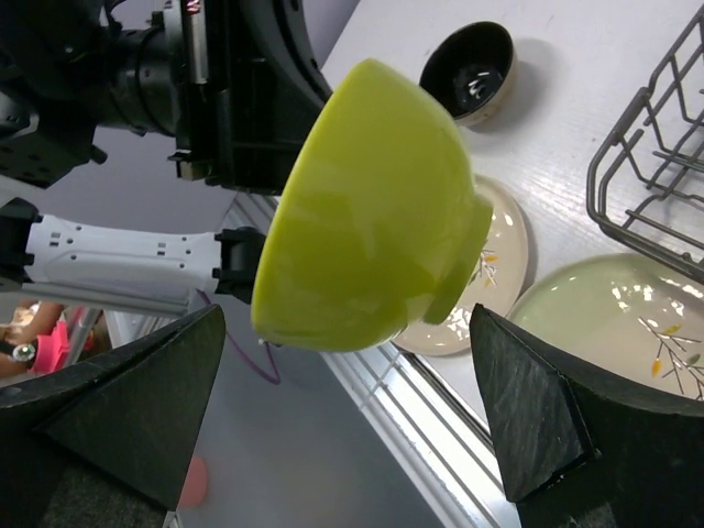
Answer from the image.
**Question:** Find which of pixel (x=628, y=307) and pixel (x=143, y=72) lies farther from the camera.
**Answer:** Pixel (x=628, y=307).

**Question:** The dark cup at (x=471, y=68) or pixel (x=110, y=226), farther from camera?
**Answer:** Pixel (x=110, y=226).

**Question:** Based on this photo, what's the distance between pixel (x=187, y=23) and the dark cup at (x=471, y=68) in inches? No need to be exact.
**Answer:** Roughly 15 in.

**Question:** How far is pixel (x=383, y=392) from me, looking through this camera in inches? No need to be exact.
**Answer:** Roughly 20 in.

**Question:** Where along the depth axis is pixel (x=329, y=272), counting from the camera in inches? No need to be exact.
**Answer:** Roughly 5 in.

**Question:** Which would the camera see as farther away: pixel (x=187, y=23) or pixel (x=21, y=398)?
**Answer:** Pixel (x=187, y=23).

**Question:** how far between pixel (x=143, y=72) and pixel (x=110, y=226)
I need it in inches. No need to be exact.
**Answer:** Roughly 24 in.

